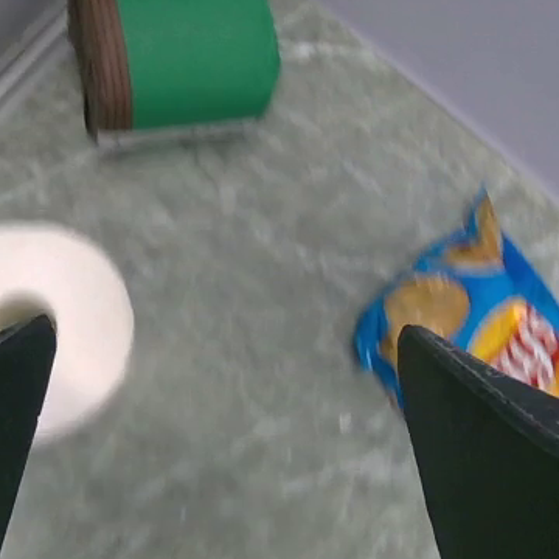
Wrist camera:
**Current distance from fingertips to the bare white roll at (5, 274) in cm? Answer in a sentence.**
The separation between the fingertips and the bare white roll at (5, 274) measures 19.3 cm.

**Fingertips to the green roll at (174, 33), what's the distance in cm? Answer in a sentence.**
The separation between the fingertips and the green roll at (174, 33) measures 25.6 cm.

**Give the horizontal offset in the image from the fingertips to the chip bag at (471, 289). In cm, please. Answer in a sentence.**
The TCP must translate sideways to align with the chip bag at (471, 289), by 16.6 cm to the right.

